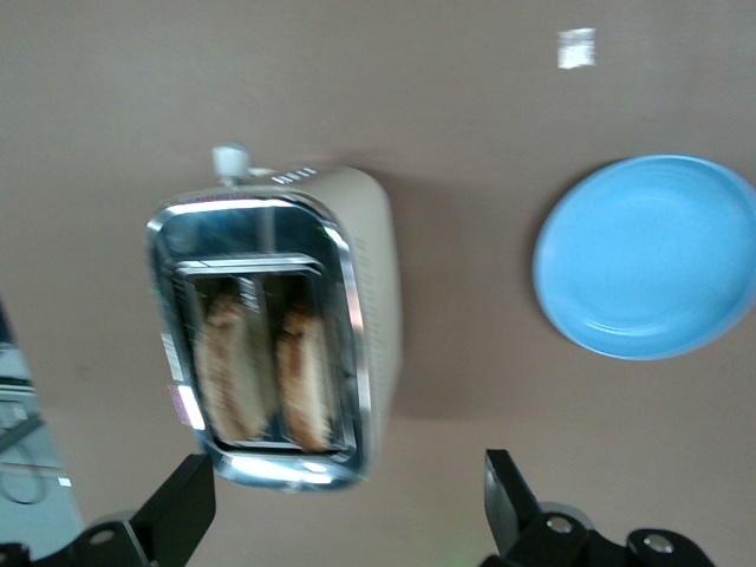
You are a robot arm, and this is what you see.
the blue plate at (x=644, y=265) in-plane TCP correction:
right: 10.4 inches; up: 2.4 inches
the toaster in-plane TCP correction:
left: 2.4 inches; up: 2.6 inches
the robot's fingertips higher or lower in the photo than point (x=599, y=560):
higher
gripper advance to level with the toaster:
5.8 inches
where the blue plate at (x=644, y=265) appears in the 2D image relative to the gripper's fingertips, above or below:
above
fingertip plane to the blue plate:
11.1 inches
